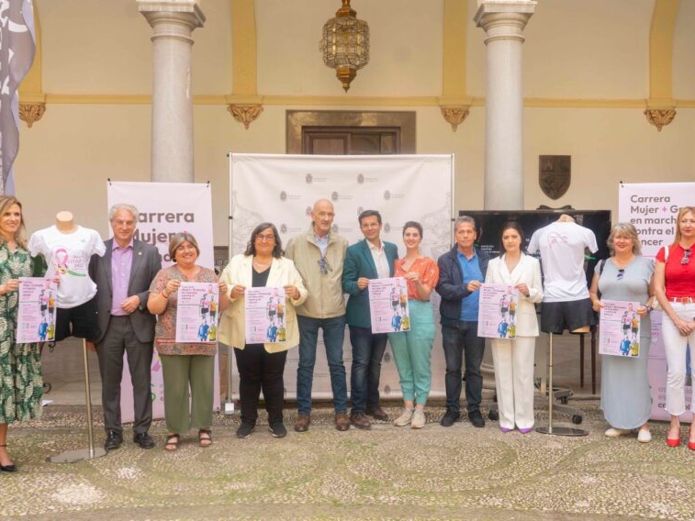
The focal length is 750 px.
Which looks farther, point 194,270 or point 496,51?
point 496,51

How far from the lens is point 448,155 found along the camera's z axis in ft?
20.8

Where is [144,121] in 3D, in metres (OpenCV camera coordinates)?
(-2.87, -1.97, 10.89)

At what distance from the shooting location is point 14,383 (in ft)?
16.0

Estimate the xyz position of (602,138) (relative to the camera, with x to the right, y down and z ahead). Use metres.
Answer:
(3.71, -1.77, 10.74)

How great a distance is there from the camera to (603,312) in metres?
5.38

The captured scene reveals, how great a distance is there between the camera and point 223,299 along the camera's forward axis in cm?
538

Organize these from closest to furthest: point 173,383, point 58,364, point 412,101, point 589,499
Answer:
point 589,499 < point 173,383 < point 58,364 < point 412,101

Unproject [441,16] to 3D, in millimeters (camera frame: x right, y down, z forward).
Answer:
(1335, -3474, 10672)

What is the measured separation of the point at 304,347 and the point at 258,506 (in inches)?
70.0

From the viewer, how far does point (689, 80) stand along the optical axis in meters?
10.8

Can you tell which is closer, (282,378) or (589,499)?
(589,499)

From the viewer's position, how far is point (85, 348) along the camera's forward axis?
5333 millimetres

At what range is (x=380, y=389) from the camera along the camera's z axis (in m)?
6.76

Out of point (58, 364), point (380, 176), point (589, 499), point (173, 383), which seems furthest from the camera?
point (58, 364)

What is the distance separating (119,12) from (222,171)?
2624 mm

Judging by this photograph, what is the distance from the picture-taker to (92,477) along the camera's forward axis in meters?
4.77

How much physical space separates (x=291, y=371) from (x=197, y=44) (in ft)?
19.6

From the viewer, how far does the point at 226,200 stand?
36.3 feet

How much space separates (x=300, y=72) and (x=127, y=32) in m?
2.50

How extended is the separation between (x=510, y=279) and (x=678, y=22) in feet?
23.7

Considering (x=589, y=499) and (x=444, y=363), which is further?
(x=444, y=363)

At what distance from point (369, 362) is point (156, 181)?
2.86 meters
